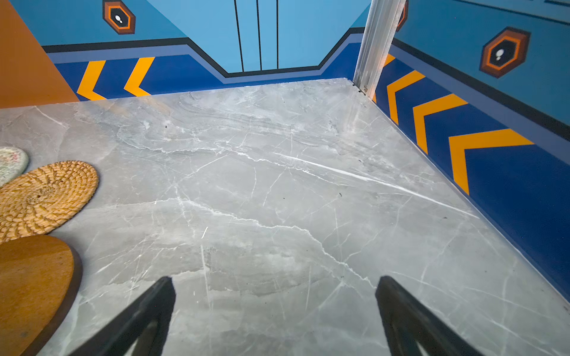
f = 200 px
[request] Quick one: lateral offset from the jaws to the rattan coaster at 46,195? Roughly is fine. Answer in a sentence.
[reply] The TCP must translate sideways to align with the rattan coaster at 46,195, by 251 mm left.
[request] I need the approach-axis distance from the fingertips to the rattan coaster at 46,195. Roughly is fine. Answer in a sentence.
[reply] The rattan coaster at 46,195 lies ahead of the gripper tips, along the gripper axis, by 125 mm.
